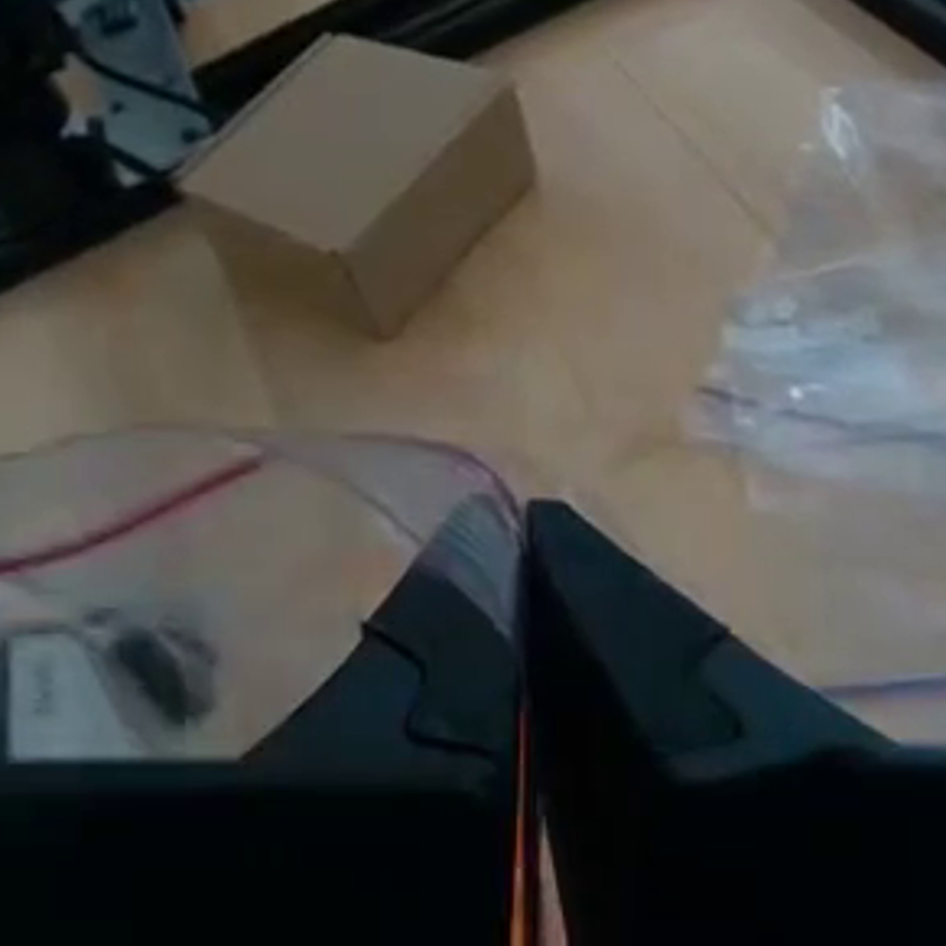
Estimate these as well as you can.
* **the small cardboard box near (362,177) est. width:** 12.6 centimeters
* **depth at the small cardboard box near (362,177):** 40.4 centimeters
